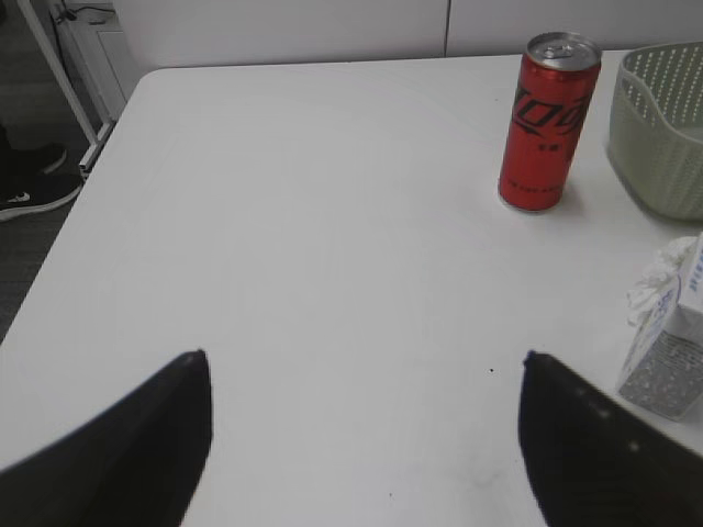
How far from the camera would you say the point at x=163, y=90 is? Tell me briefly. Estimated at 667mm.
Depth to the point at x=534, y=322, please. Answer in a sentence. It's about 404mm away.
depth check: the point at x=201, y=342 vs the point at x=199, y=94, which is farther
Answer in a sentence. The point at x=199, y=94 is the more distant one.
